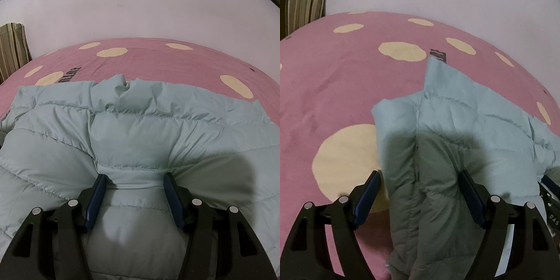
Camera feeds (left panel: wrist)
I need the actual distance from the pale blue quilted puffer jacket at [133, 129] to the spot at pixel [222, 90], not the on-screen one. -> Somewhere around 23.1 cm.
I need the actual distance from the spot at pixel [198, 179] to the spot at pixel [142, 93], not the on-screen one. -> Somewhere around 10.3 cm.
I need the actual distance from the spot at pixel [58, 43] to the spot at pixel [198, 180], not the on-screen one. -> Somewhere around 98.5 cm.
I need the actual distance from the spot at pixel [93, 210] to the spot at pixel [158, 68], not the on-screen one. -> Somewhere around 30.0 cm.
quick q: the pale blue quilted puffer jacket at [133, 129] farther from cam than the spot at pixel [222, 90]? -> no
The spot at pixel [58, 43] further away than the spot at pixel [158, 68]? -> yes
